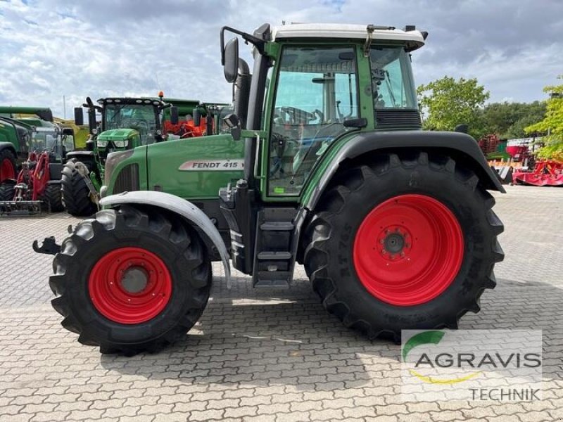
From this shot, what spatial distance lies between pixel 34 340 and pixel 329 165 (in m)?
2.84

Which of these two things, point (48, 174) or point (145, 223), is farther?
point (48, 174)

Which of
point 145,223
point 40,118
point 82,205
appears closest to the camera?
point 145,223

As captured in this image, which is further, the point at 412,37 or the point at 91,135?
the point at 91,135

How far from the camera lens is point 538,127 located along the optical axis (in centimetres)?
1756

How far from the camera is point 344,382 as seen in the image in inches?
114

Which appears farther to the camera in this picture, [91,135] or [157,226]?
[91,135]

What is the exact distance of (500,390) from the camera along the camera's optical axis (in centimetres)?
283

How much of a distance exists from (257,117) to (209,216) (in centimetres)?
104

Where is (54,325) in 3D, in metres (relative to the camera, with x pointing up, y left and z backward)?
(-1.04, 2.06, -3.93)

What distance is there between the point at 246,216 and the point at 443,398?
6.44 feet

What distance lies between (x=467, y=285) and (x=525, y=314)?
1191 mm

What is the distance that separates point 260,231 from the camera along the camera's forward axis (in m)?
3.66

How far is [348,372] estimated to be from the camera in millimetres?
3031

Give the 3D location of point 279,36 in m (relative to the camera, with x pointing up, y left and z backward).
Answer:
(1.38, 0.02, -3.42)

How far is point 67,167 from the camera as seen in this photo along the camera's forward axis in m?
9.44

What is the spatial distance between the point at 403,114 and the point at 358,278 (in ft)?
4.75

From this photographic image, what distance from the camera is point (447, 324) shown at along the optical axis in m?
3.51

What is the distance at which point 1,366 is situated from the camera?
10.4 feet

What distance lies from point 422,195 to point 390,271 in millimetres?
712

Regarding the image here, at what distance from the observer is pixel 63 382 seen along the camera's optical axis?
2936 millimetres

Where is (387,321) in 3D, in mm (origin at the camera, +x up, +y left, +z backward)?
(-865, -831, -3400)

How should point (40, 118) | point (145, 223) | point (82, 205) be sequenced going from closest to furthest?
point (145, 223) < point (82, 205) < point (40, 118)
